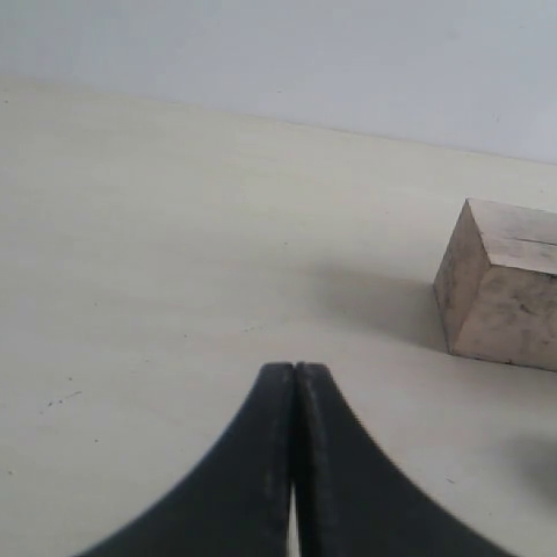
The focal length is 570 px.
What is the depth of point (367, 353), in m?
0.374
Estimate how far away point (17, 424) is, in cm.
30.1
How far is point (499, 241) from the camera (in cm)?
35.5
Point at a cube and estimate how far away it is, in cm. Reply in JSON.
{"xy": [523, 287], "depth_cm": 34.3}
